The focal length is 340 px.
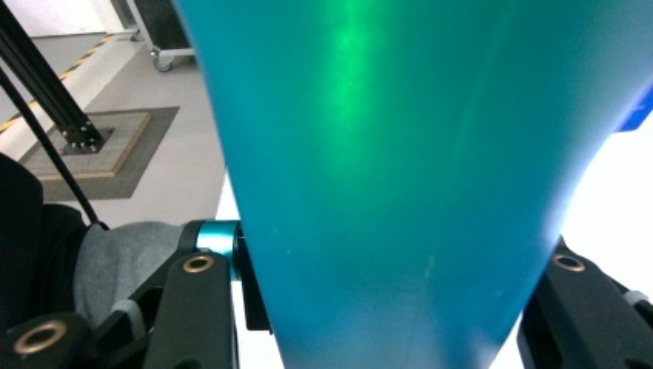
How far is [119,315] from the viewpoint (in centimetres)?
6.7

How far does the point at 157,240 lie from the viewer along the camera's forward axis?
326 millimetres

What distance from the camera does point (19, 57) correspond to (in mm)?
1152

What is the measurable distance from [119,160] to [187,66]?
90.2 centimetres

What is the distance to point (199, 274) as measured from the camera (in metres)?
0.070

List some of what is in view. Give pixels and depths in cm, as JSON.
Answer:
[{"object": "bottle", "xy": [401, 168], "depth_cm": 4.1}]

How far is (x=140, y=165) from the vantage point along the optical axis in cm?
138.6

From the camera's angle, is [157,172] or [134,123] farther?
[134,123]

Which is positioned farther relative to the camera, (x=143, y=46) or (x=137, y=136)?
(x=143, y=46)

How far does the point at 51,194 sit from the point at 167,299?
163.8 cm

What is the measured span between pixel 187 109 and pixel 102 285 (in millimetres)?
1549

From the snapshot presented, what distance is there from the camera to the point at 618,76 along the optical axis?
0.036m

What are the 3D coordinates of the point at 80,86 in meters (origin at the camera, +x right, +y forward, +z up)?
(-1.425, 1.931, 0.567)

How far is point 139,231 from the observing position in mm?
334

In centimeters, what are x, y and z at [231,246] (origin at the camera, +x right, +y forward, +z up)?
(-2.4, 8.6, -1.6)

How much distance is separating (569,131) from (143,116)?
1.840 meters

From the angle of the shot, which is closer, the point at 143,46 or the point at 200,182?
the point at 200,182

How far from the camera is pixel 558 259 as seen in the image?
75 mm
